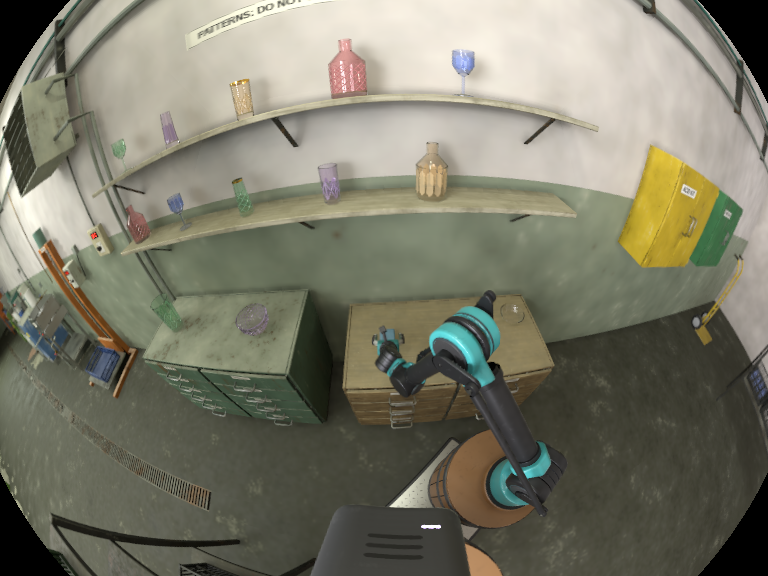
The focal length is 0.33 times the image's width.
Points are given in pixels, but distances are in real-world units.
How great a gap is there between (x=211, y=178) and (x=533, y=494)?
4.911ft

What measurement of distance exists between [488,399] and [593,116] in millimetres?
1212

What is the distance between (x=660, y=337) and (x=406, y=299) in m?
2.918

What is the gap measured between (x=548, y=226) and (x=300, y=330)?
1.304m

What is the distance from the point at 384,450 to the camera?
1.329 meters

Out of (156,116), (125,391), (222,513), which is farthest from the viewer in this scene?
(125,391)

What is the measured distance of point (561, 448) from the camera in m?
1.162

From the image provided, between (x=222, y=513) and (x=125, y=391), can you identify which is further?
(x=125, y=391)

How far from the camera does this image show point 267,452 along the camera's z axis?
4.257 feet

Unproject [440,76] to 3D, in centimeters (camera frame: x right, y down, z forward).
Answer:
(19.5, -72.9, 65.9)

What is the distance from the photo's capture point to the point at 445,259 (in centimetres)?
120.9

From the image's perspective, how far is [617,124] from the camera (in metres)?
0.657

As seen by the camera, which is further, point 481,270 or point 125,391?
point 125,391

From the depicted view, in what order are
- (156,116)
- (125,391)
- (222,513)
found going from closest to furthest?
(156,116)
(222,513)
(125,391)

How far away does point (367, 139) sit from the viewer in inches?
32.55

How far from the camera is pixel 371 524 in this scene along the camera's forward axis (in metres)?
0.111

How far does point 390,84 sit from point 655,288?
2.665 meters

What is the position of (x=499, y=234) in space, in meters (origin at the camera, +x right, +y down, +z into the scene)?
(0.544, -0.252, 1.110)

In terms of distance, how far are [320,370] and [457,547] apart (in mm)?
1409

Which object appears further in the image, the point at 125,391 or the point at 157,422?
the point at 125,391

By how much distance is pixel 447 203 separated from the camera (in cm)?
83.6

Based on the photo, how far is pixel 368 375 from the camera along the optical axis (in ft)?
3.500

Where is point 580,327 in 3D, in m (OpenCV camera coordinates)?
(1.632, 0.328, 1.681)
